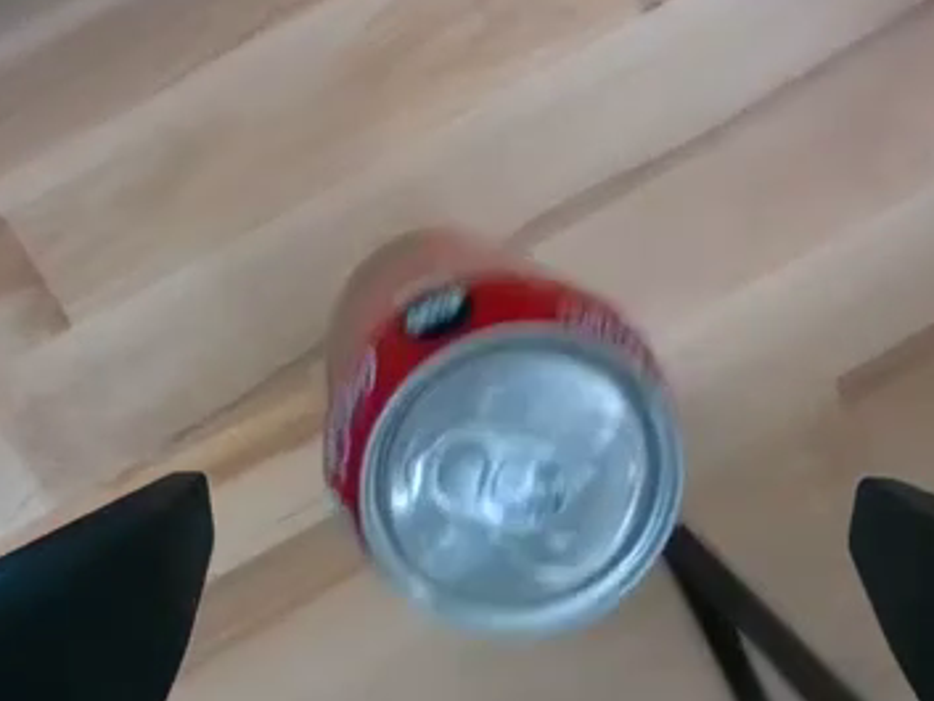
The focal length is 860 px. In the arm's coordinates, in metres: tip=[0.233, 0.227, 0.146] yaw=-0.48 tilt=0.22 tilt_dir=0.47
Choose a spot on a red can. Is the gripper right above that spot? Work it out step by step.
Red can: pixel (504, 451)
Going straight down, the gripper lands at: (506, 462)
Offset right in the picture ≈ 0.000 m
Offset up in the picture ≈ 0.001 m
Picture right, in the arm's axes = (cos(yaw), sin(yaw)) = (cos(-0.48), sin(-0.48)) = (0.887, -0.462)
Picture up, in the arm's axes = (-sin(yaw), cos(yaw)) = (0.462, 0.887)
Move = offset right · picture right + offset up · picture up = 0.000 · (0.887, -0.462) + 0.001 · (0.462, 0.887) = (0.000, 0.001) m
New position = tip + move = (0.233, 0.227) + (0.000, 0.001) = (0.233, 0.228) m
Distance to move = √(0.000² + 0.001²) = 0.001 m
Lined up (within 0.02 m)? 0.001 < 0.02, so yes
